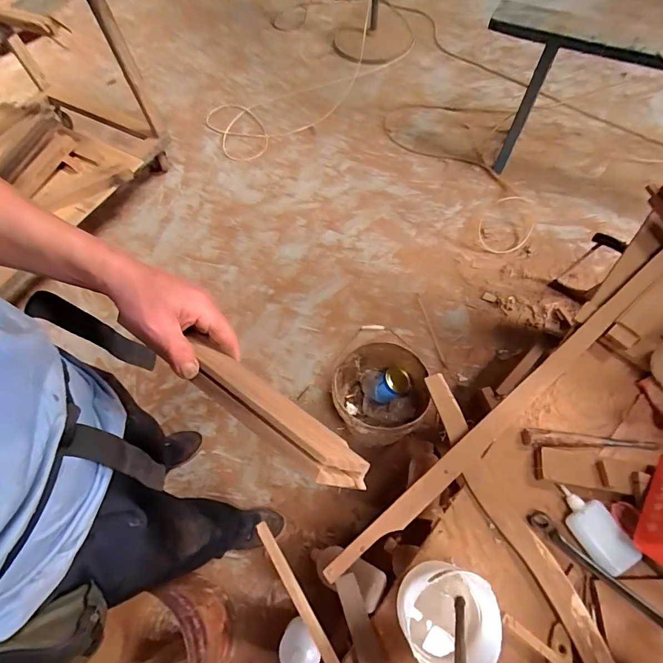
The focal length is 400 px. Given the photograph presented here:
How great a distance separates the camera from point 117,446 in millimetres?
416

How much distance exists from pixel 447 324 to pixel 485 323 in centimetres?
13.4

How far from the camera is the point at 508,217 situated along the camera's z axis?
157.6 cm

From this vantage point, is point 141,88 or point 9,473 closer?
point 9,473

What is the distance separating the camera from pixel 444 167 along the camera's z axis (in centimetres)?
170.4

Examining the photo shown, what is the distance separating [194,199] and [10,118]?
28.57 inches

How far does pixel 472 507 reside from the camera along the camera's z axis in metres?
0.51

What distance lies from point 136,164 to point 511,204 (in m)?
1.42

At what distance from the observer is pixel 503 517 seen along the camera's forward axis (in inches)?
19.49

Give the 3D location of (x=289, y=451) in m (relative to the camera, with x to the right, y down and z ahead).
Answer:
(-0.036, 0.101, 0.339)

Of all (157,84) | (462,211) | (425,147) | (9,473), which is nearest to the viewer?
(9,473)

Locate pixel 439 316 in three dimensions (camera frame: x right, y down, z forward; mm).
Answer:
(379, -52, 1405)

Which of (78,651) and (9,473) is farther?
(78,651)

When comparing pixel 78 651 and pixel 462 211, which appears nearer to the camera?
pixel 78 651

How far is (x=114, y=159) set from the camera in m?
1.41

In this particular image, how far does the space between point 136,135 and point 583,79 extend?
6.889ft

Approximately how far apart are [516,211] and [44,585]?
172.2 centimetres

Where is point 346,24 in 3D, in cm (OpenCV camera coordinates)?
(7.6, -153.8, 200.5)

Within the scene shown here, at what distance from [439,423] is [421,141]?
1.28m

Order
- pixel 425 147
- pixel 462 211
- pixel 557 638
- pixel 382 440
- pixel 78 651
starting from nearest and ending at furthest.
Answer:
pixel 78 651
pixel 557 638
pixel 382 440
pixel 462 211
pixel 425 147

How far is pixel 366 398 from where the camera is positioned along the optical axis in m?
1.27

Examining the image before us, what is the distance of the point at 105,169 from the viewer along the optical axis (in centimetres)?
139.3

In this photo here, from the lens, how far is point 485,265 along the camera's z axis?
1489 mm
